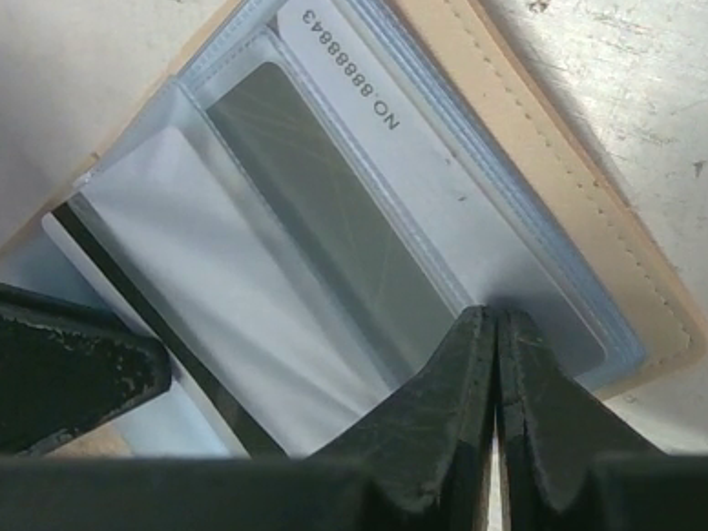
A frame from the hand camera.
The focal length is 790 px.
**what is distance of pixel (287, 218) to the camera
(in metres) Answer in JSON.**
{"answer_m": 0.163}

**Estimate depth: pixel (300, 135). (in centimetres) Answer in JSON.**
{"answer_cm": 15.3}

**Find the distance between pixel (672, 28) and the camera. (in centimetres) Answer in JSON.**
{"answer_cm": 11.8}

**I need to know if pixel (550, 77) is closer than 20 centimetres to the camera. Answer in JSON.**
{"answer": true}

